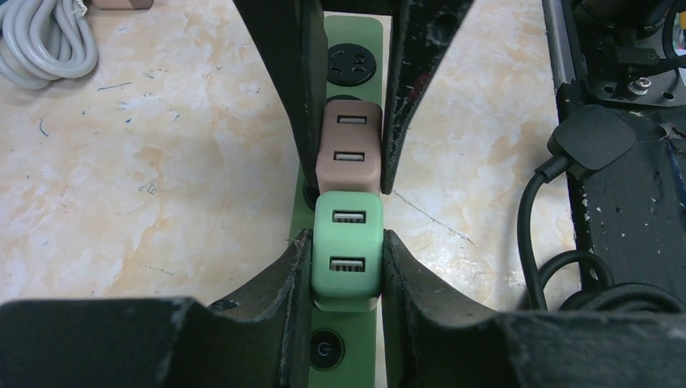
my fingertips and the brown plug: how far apart (centimetres)? Just the number.
=> 4
